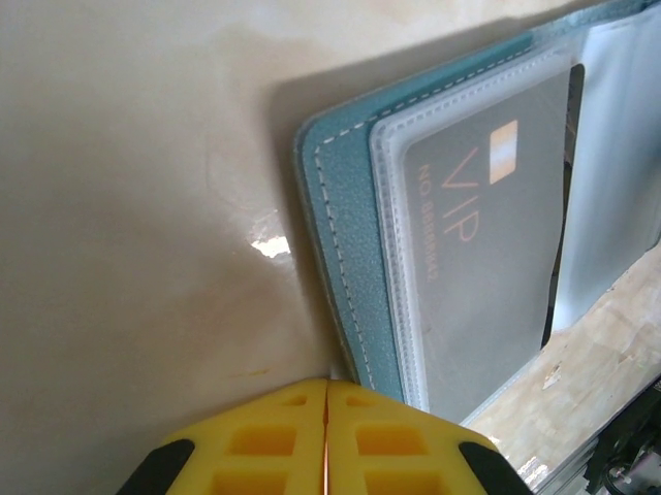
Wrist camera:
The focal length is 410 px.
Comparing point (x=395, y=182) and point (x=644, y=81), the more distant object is point (x=644, y=81).
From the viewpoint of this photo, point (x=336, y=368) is 0.091 metres away.
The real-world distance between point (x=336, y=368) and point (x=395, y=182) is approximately 0.046 metres.
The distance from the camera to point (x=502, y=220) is 0.086 metres.
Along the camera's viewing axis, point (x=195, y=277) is 0.064 metres out.
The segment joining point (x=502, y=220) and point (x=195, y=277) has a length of 0.063 metres.
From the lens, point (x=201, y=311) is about 0.067 metres away.
